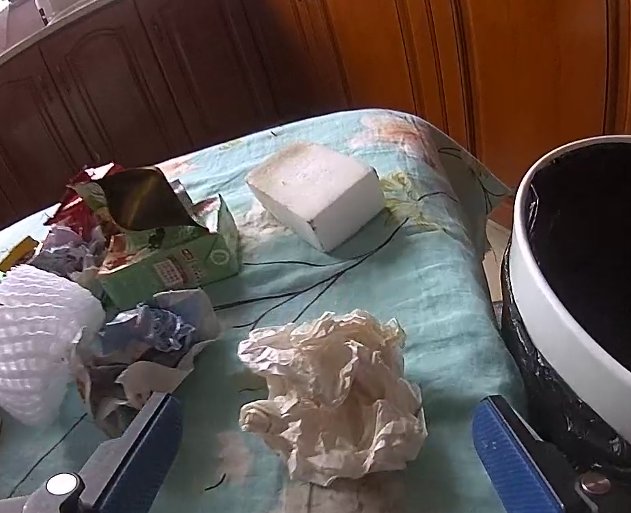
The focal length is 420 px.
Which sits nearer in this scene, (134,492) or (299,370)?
(134,492)

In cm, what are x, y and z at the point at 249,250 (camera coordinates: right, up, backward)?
(-4.1, 0.4, -26.2)

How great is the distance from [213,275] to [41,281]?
0.101 metres

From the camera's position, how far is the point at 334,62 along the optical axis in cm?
107.2

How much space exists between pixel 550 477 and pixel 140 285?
23.5 centimetres

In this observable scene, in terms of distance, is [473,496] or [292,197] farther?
[292,197]

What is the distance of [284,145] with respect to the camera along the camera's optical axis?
0.369m

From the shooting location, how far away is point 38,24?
1289mm

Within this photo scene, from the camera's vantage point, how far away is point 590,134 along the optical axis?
1.749 feet

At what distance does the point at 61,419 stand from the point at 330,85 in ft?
3.771

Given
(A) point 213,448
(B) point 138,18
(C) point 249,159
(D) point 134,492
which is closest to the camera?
(D) point 134,492

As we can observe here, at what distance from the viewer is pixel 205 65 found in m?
1.372

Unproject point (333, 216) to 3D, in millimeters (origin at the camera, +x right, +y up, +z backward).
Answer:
(10, 22, -226)

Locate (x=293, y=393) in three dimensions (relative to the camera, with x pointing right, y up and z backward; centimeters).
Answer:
(-0.7, -4.5, -13.3)

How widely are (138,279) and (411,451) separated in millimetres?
188

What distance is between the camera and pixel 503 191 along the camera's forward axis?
45.8 centimetres

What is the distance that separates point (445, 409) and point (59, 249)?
0.789 ft

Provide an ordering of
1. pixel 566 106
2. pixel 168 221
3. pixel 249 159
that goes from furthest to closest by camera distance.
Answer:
pixel 566 106 → pixel 249 159 → pixel 168 221

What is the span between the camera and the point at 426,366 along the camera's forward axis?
0.162 meters

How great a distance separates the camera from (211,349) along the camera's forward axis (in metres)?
0.205

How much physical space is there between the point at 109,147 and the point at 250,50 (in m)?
0.615

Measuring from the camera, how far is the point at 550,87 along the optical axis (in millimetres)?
552

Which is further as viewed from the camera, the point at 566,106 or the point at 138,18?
the point at 138,18
